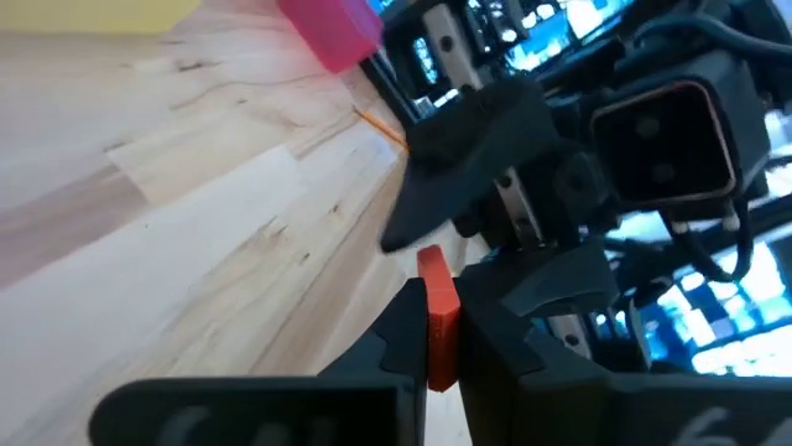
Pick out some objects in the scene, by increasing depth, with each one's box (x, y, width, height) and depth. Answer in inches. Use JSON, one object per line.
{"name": "pink block", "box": [278, 0, 106, 73], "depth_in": 19.2}
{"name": "orange stick", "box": [354, 108, 56, 43], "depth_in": 21.4}

